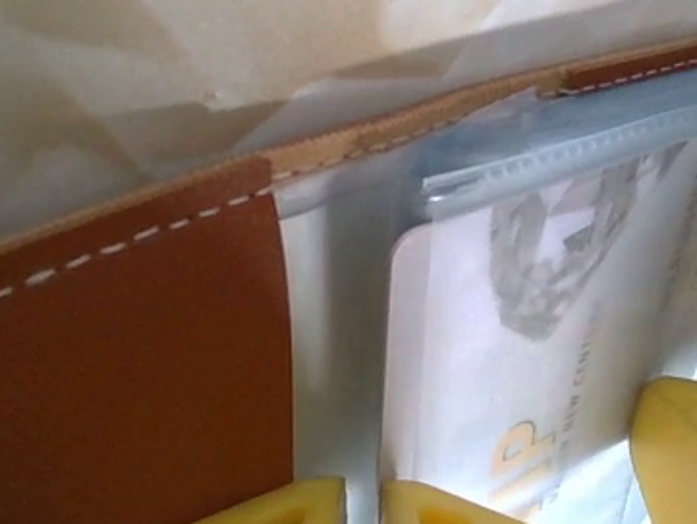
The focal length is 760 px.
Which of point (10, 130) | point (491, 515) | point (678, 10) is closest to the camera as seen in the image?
point (10, 130)

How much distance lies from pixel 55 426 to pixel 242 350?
1.9cm

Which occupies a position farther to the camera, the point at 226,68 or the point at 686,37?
the point at 686,37

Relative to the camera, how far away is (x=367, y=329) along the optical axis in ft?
0.288

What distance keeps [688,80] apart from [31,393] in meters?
0.088

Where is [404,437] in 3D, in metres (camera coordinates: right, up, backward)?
(0.007, -0.021, -0.092)

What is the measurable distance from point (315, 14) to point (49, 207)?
30 mm

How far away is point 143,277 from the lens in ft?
0.217

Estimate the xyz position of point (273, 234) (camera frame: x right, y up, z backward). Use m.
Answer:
(-0.007, 0.003, -0.073)

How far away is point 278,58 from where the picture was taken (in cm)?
7.1

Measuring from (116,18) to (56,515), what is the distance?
0.044 meters

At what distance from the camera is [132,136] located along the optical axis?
0.066m

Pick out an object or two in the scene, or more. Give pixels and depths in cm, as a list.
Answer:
- card holder [22,408]: 6.4 cm
- pale grey-white credit cards [562,281]: 9.4 cm

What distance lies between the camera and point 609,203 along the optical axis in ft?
0.305

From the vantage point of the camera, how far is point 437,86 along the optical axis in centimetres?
8.3

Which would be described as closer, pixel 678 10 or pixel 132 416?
pixel 132 416

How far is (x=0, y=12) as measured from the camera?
55mm

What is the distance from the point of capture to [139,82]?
0.064m
